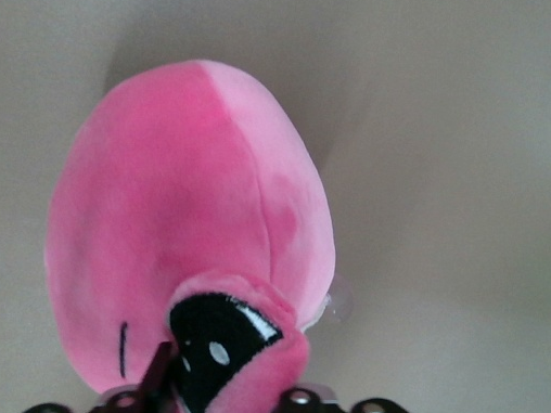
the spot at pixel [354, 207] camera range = 0.326 meters
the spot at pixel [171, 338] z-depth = 0.158 meters
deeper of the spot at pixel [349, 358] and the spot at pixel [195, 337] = the spot at pixel [349, 358]
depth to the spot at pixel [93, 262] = 0.175 meters
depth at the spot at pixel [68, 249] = 0.181 meters
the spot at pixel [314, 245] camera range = 0.188 meters
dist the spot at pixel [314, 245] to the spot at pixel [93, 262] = 0.096 meters
